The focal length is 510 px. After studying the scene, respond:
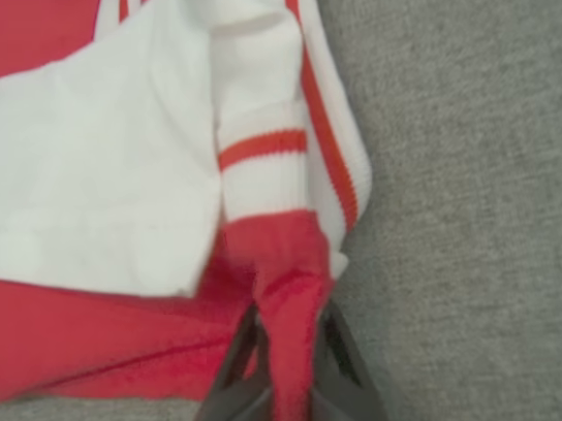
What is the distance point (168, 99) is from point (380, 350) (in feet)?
0.199

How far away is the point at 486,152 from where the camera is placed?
0.304ft

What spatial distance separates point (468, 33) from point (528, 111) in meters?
0.020

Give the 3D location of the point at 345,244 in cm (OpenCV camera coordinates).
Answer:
(1.3, 0.7, 9.9)

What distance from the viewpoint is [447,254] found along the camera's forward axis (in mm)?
90

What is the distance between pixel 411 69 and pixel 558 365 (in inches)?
2.39

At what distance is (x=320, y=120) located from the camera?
0.101m

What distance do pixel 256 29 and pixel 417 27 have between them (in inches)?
1.27

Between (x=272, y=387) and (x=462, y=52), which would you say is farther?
(x=462, y=52)

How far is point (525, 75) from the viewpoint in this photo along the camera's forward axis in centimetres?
9.4

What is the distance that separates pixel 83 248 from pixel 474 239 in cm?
7.6

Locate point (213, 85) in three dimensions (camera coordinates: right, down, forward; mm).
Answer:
(-12, -23, 96)

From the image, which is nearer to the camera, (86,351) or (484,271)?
(484,271)

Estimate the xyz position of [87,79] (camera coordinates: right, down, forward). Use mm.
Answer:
(-44, -29, 119)

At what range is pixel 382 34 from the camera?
0.361 ft

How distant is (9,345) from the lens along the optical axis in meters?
0.118

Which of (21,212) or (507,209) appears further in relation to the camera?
(21,212)

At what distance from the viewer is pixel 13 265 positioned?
0.378 feet

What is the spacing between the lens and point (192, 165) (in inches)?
3.73

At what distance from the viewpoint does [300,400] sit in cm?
7.4

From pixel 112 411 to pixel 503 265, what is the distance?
8.9 centimetres
